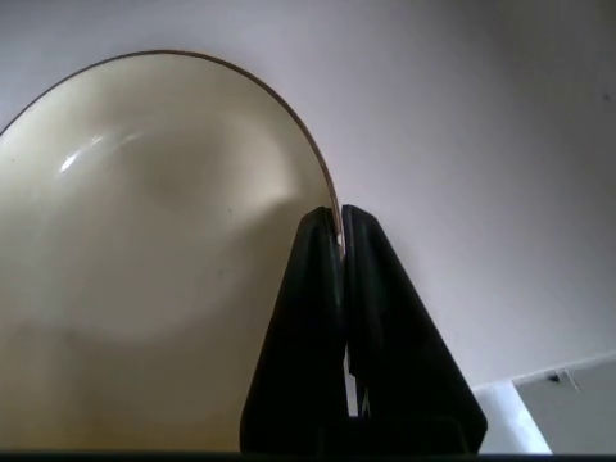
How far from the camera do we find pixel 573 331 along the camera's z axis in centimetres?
13.6

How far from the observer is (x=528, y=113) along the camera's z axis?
15.5 cm

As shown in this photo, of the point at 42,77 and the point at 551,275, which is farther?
the point at 42,77

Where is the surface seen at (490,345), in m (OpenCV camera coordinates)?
(0.061, 0.038, 0.139)

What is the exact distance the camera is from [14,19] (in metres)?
0.204

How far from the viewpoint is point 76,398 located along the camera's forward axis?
15.4cm

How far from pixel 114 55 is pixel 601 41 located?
204mm

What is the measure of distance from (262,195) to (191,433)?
8.7cm

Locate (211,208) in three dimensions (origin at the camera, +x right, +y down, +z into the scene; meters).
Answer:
(-0.038, -0.009, 0.163)

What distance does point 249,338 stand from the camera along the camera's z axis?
155 mm

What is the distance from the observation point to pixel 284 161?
150 mm

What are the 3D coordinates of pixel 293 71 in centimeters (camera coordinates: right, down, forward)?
(-0.6, -6.7, 17.6)

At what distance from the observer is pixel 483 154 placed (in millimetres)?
154

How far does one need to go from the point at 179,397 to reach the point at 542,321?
12.9 centimetres

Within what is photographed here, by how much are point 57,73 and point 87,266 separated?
0.095 meters

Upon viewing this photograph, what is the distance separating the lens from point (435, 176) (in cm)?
15.5

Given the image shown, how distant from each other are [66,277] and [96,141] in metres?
0.056

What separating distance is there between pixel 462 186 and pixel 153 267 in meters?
0.122

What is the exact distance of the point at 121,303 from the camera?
0.542ft
